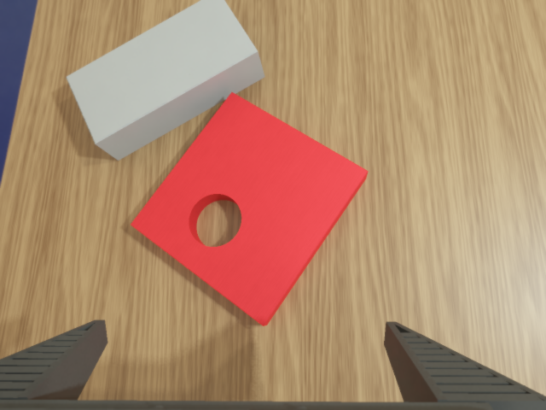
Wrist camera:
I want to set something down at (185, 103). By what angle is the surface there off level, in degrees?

90

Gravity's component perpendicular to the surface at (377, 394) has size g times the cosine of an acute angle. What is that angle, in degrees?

0

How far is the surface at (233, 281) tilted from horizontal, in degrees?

0

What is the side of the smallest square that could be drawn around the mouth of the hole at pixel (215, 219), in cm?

3

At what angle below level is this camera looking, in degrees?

73

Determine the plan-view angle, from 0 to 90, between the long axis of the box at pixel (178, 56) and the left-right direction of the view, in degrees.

29

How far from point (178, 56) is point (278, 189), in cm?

11

